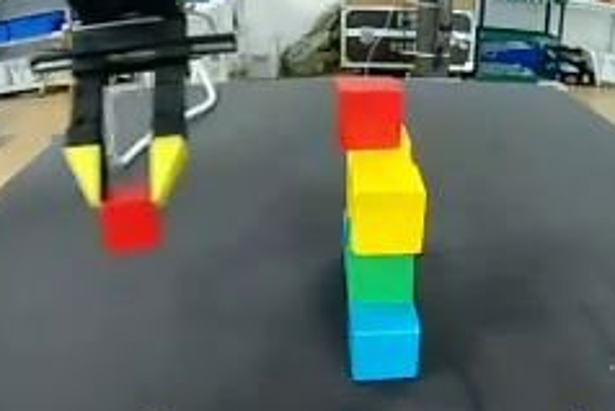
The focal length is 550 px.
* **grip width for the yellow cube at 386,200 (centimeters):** 3.1
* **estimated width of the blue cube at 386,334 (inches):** 1.2
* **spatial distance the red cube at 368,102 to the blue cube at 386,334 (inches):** 4.2
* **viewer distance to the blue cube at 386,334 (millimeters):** 237
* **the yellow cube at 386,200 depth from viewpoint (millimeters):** 221
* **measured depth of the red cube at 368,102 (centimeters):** 24.9
